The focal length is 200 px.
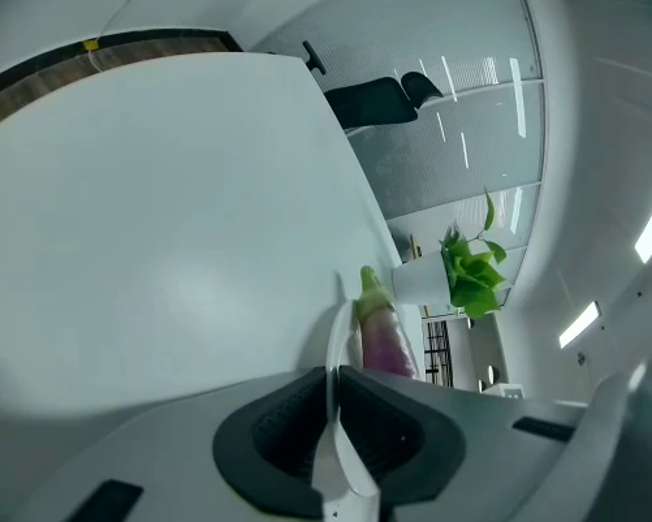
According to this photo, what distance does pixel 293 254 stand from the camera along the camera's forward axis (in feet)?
0.387

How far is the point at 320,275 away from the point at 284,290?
0.041 m

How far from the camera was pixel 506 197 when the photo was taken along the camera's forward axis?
1705 millimetres

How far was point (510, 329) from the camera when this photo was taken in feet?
9.442

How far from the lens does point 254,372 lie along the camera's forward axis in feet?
0.241

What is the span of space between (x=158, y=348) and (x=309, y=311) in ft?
0.271

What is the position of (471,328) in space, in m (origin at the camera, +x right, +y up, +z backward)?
(3.446, -1.570, -3.849)

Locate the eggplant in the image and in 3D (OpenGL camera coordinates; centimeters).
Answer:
(381,339), at (4.0, -5.6, -13.2)

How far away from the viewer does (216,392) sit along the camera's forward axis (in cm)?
6.1

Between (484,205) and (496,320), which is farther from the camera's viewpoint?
(496,320)

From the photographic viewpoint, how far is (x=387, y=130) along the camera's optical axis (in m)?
1.572

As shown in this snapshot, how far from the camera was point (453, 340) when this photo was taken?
3880 mm

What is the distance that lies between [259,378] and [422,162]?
2.158m

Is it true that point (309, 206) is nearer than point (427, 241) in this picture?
Yes

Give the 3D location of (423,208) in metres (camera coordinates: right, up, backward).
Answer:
(1.118, 0.610, -2.101)

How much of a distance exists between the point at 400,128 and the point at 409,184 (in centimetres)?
58.8

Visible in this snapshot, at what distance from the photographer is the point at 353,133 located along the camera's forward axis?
164.9 centimetres

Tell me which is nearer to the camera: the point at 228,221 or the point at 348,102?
the point at 228,221
